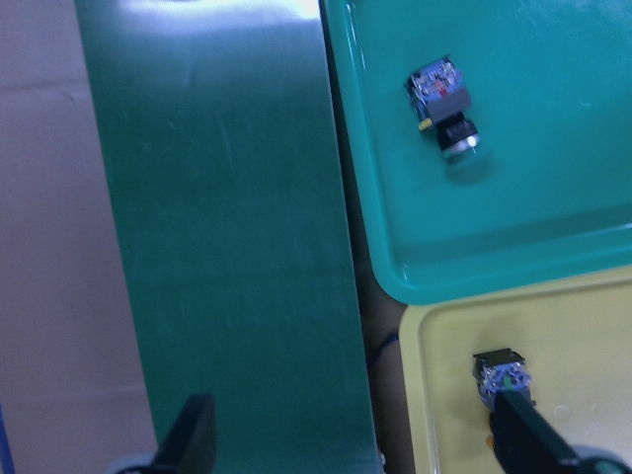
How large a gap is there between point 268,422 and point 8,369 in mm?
232

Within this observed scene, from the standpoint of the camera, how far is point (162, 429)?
0.306 m

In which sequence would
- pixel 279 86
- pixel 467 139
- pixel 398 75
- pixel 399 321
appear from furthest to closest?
pixel 399 321 → pixel 398 75 → pixel 467 139 → pixel 279 86

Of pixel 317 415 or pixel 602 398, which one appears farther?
pixel 602 398

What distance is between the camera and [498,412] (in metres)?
0.142

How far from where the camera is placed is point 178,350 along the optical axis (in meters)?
0.300

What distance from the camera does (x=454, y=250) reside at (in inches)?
14.45

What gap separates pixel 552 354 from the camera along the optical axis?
0.382 meters

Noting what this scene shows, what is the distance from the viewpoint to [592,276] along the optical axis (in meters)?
0.344

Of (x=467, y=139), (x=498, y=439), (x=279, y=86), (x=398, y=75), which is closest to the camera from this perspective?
(x=498, y=439)

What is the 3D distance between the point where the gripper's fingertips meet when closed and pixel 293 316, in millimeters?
144

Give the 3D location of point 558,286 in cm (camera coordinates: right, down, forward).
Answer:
(17.9, 4.0, 34.6)

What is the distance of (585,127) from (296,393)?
29.8 centimetres

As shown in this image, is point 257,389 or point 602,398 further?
point 602,398

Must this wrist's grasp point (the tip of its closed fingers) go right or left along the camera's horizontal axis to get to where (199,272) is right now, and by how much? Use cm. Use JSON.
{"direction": "left", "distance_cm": 9.0}

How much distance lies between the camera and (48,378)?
0.375m

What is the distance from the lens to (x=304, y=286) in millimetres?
298

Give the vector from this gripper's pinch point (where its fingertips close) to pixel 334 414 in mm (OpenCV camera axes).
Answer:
(-2, 62, 149)

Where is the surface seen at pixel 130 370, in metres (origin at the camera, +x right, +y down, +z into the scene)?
(-0.158, 0.113, 0.376)

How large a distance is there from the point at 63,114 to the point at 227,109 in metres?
0.157

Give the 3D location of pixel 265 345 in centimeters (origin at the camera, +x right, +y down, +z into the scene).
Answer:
(-3.8, 7.4, 30.2)

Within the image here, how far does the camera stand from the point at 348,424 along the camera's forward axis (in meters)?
0.310

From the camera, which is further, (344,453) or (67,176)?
(67,176)

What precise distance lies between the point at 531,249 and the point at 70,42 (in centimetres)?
39.1

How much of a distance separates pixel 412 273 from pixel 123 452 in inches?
11.24

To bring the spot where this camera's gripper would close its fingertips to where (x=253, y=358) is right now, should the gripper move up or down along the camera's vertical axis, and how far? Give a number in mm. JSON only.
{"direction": "down", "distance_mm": 23}

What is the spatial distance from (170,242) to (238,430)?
0.134m
